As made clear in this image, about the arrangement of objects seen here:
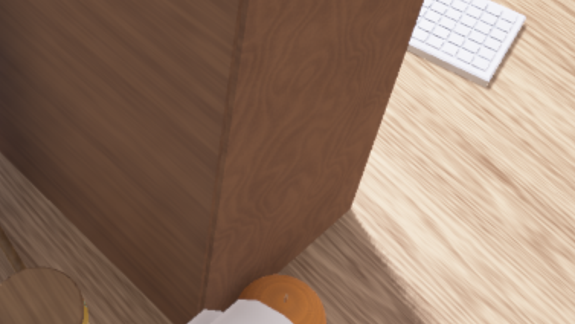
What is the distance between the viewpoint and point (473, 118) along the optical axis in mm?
991

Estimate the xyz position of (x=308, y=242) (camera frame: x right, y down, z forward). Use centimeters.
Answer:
(2.0, 7.6, 85.2)

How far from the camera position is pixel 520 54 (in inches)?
41.88

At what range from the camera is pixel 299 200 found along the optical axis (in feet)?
2.451

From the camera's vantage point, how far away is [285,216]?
0.745 m

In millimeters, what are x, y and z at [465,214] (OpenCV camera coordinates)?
(179, 52, 910)

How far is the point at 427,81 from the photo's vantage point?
39.96 inches

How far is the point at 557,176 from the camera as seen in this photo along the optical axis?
37.69 inches

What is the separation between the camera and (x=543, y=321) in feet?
2.784

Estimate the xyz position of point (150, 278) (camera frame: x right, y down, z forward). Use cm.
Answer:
(-12.0, 10.2, 77.0)

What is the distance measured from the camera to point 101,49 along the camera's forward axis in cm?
59.7

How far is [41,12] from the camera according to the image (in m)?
0.631
